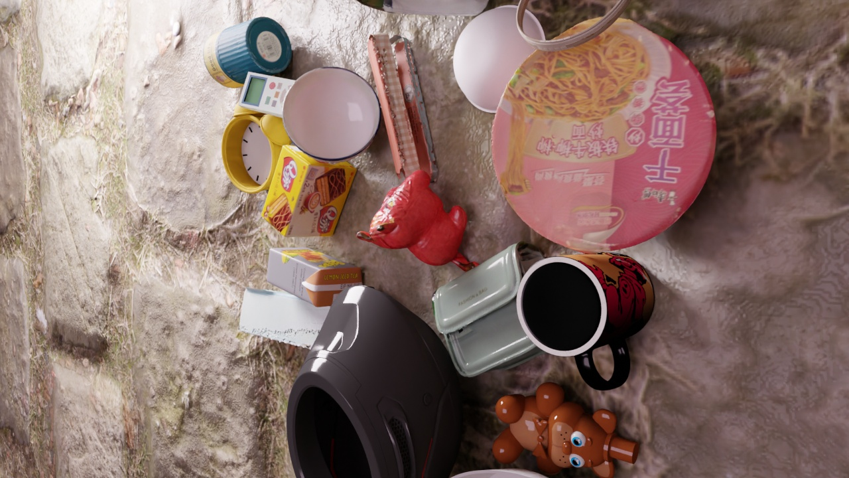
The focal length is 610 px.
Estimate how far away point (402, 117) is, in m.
0.688
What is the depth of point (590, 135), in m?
0.476
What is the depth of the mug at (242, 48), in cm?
88.6
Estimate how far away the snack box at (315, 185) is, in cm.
79.4
